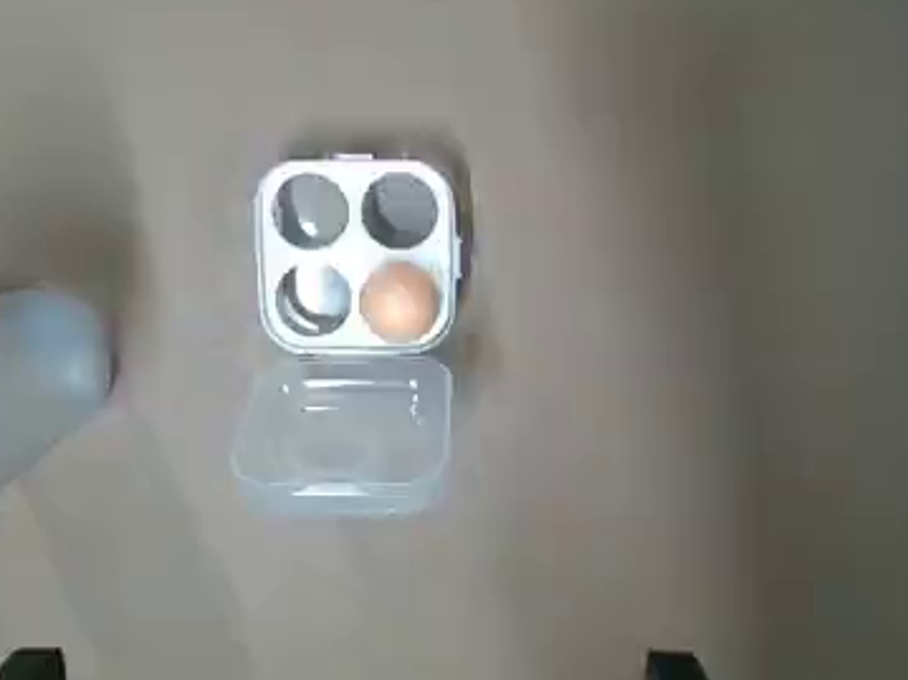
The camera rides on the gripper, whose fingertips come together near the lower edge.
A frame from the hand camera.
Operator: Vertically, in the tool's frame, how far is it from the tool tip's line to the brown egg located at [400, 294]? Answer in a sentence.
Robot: Offset is 0.033 meters up.
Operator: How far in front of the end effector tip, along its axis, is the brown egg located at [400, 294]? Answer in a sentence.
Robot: That'd be 0.357 meters.
